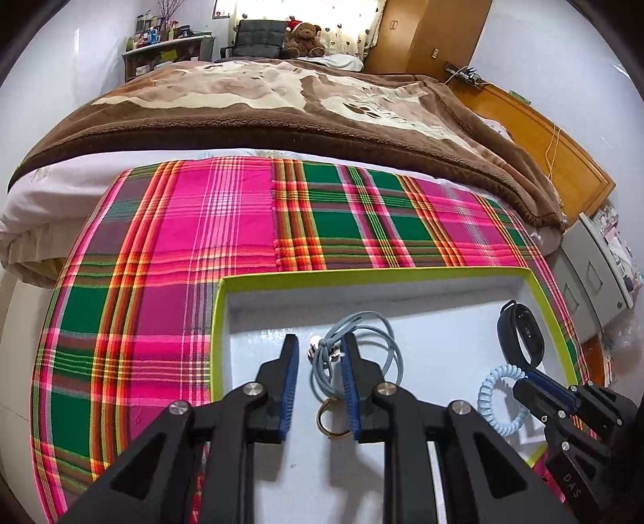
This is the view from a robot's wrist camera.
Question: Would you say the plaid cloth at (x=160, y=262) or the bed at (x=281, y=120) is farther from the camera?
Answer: bed

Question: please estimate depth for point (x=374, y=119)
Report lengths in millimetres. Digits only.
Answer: 619

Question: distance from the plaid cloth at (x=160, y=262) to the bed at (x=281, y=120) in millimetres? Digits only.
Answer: 298

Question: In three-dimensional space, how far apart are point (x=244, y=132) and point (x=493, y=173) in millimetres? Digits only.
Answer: 520

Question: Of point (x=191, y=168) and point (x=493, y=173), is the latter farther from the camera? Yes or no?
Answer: yes

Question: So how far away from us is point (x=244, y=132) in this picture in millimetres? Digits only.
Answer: 311

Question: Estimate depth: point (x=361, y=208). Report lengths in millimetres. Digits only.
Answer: 218

